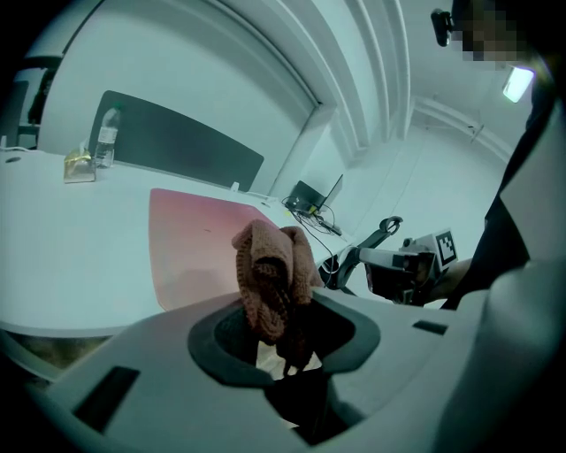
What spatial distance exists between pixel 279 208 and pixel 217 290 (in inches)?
29.78

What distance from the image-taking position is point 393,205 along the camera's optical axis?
1491 millimetres

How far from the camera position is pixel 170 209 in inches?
10.93

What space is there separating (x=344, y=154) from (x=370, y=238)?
3.683 ft

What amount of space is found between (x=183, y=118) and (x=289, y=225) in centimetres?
67.3

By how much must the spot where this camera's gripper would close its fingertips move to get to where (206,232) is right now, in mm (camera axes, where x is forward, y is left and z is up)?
(175, 183, 39)

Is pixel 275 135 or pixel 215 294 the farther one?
pixel 275 135

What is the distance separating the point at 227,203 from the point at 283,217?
0.34 meters

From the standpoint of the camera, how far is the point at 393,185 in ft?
4.91

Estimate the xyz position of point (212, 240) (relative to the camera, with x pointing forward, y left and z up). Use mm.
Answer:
(273, 152, -31)

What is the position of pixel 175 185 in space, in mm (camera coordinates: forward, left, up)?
(405, 393, 151)

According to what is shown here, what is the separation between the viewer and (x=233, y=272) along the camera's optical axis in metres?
0.23

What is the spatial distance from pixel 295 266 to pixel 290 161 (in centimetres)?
125.5

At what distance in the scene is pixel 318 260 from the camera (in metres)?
0.47

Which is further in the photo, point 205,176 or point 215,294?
point 205,176

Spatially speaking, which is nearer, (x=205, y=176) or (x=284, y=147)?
(x=205, y=176)

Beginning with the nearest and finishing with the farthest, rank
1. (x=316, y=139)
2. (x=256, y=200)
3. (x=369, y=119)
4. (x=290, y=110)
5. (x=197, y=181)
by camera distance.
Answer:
(x=197, y=181) → (x=256, y=200) → (x=290, y=110) → (x=316, y=139) → (x=369, y=119)

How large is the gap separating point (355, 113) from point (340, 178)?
893 millimetres

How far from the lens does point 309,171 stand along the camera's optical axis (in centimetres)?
118.2

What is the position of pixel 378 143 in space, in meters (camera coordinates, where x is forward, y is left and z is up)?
(1.560, -1.458, 1.244)

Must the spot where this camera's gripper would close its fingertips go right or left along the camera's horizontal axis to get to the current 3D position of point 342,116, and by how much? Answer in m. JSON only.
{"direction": "right", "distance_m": 0.616}

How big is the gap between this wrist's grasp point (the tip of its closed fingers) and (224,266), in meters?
0.16

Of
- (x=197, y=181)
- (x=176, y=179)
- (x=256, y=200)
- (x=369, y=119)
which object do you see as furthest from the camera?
(x=369, y=119)

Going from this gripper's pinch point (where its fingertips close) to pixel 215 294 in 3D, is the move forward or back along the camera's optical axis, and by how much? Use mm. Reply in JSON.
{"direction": "forward", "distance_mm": 57}

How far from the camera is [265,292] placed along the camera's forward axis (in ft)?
0.26

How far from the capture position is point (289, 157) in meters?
1.18

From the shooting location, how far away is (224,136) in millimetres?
512
